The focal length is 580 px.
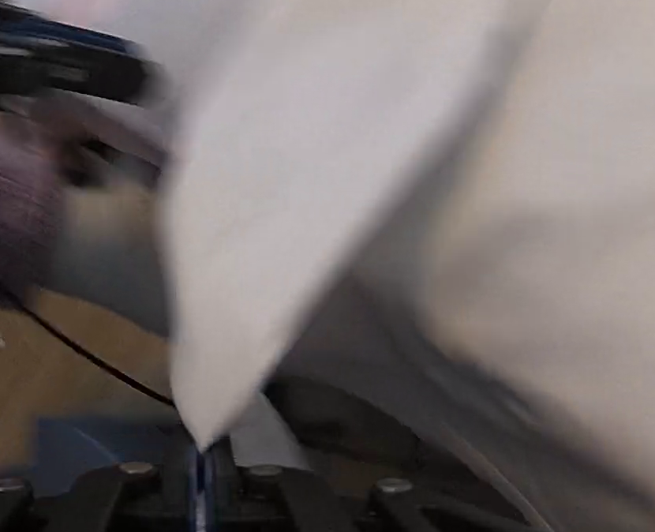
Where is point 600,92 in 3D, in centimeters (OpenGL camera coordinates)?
(9.1, 5.6, -17.2)

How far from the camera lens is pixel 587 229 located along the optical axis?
0.535ft

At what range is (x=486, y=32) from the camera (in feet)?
0.618

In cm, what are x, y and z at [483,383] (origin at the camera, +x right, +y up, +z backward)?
(5.2, -3.7, -18.7)

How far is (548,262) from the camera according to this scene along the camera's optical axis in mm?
166

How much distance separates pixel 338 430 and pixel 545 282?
1.620ft

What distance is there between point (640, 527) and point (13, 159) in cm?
33.0

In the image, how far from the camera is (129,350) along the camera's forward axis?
32.62 inches

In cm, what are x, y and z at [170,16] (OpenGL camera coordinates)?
(-7.0, 12.0, -25.8)

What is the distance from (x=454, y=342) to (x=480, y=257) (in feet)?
0.092

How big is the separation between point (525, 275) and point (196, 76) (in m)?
0.159

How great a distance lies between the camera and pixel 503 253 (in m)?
0.172

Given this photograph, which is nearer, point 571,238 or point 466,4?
point 571,238

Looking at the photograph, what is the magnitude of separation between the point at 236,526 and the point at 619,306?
4.86 inches

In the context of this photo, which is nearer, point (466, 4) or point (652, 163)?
point (652, 163)

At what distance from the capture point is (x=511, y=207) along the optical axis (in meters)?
0.174

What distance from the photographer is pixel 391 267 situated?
0.194 metres

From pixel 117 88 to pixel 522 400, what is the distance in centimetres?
18.5

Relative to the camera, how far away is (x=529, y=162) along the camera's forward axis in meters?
0.175

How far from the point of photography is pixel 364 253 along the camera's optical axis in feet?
0.654
